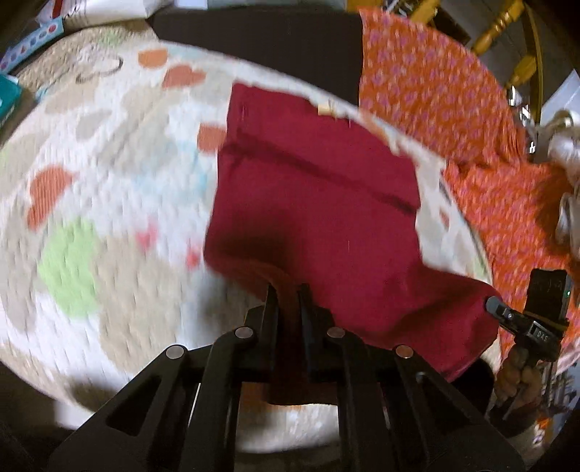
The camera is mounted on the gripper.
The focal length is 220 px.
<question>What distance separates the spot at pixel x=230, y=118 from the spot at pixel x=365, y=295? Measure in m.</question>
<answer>~0.301 m</answer>
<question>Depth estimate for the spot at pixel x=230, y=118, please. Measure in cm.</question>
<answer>~28.9 cm</answer>
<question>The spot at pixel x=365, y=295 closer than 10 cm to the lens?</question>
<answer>No</answer>
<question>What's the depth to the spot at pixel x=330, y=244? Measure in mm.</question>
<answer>~250 mm</answer>
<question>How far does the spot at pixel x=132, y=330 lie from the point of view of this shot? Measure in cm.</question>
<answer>~15.1 cm</answer>
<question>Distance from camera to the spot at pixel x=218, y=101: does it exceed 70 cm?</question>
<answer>No</answer>
